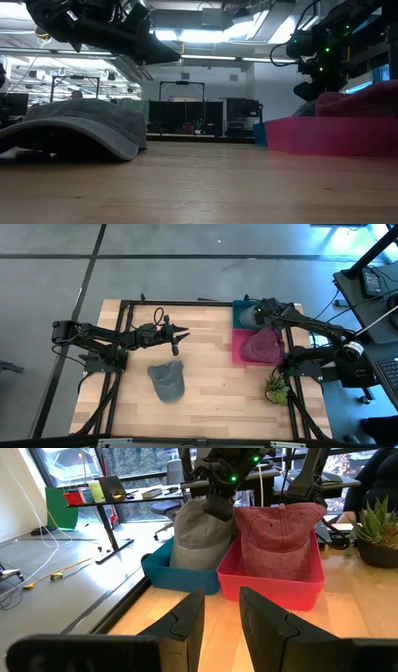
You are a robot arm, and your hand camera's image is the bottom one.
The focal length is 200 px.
forward fingertip travel left to the teal bin at x=181, y=575 ... 30.1 cm
the red bin at x=273, y=588 lateral displacement from the fingertips ... Right 11.7 cm
depth reading for the red bin at x=273, y=588 ... 35.2 cm
